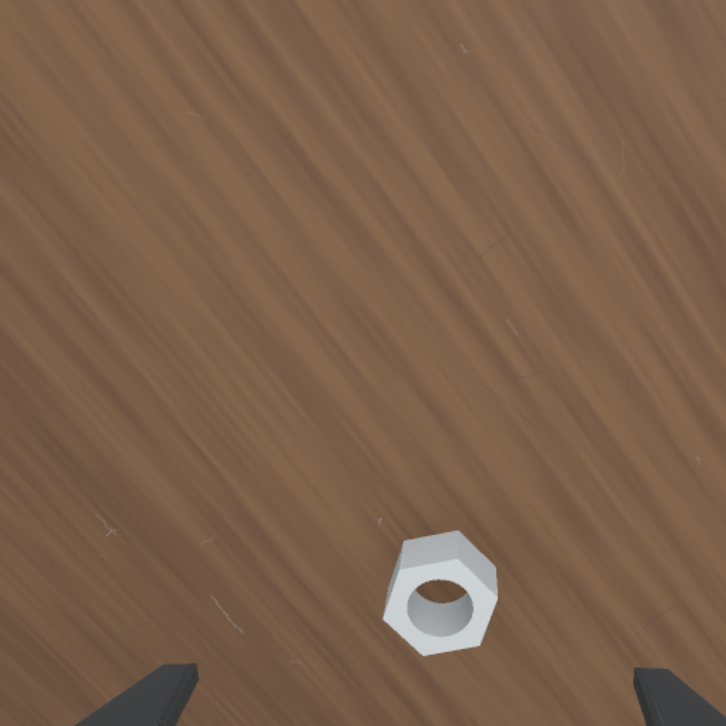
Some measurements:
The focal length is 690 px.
Q1. Within 20 mm, is the end effector aimed at the nut?
Options: Yes | No
A1. No

Q2. In this picture, the surface at <16, 107> is left of the gripper or right?
Options: right | left
A2. left

Q3. What's the forward offset of the nut from the fingertips along the tool axis?
Options: 44 mm | 27 mm | 71 mm | 114 mm
A3. 71 mm

Q4. Fingertips: closer than 300 mm to the surface at <301, 214>?
Options: No | Yes
A4. Yes

